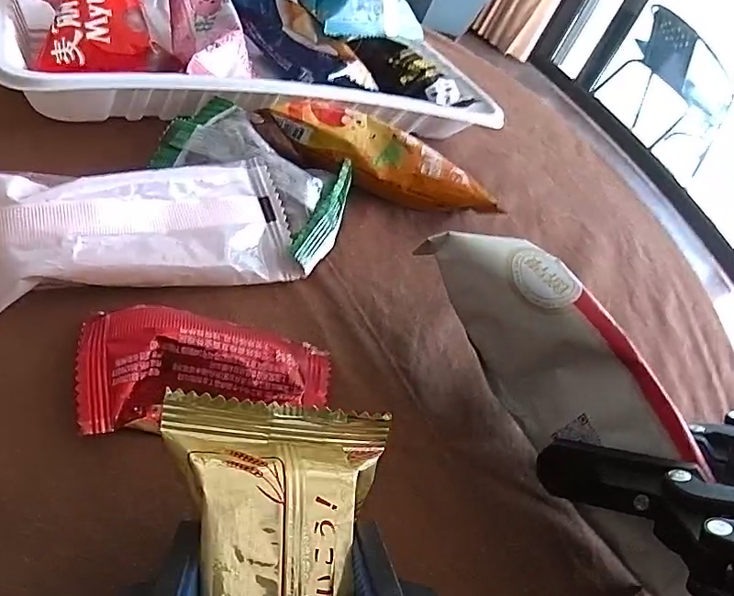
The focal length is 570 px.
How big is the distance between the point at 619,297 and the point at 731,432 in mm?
152

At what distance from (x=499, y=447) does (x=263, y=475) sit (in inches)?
4.15

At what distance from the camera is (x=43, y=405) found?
0.129 m

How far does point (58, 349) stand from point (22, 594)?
69 mm

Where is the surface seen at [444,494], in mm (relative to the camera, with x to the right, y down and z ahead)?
(24, 58, 162)

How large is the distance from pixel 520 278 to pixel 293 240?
7.6 cm

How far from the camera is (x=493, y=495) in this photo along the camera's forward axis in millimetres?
170

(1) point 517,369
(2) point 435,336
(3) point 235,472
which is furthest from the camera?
(2) point 435,336

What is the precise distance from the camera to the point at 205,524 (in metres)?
0.095

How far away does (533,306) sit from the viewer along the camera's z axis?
164 mm

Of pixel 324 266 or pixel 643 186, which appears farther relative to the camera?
pixel 643 186

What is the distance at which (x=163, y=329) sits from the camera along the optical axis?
0.454 feet

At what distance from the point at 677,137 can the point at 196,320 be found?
2612mm

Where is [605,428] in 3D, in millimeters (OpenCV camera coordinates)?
(72, 36, 156)

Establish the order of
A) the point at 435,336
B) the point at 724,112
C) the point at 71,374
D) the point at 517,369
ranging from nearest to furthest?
1. the point at 71,374
2. the point at 517,369
3. the point at 435,336
4. the point at 724,112

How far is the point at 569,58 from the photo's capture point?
246.2 centimetres

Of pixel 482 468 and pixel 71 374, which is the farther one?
pixel 482 468

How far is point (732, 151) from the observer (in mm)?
2003

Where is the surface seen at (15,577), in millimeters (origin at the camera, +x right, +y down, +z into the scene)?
(-78, 61, 98)

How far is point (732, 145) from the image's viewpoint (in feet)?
6.561

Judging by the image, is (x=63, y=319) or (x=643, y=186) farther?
(x=643, y=186)

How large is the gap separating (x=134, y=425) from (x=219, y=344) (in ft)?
0.101

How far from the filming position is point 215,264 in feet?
0.555
